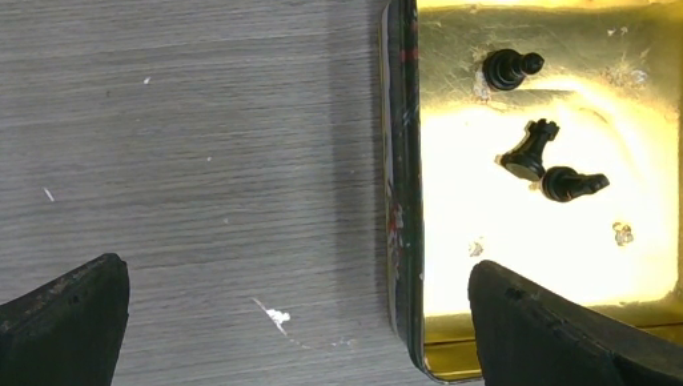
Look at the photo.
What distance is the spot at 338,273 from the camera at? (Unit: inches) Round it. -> About 11 inches.
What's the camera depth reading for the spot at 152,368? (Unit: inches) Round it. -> About 11 inches.
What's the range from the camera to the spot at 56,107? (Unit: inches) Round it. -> About 10 inches.
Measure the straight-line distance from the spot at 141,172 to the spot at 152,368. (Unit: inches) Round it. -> About 4 inches.
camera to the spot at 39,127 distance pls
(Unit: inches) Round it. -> About 10 inches.
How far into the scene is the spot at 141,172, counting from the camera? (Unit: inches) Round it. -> About 10 inches.
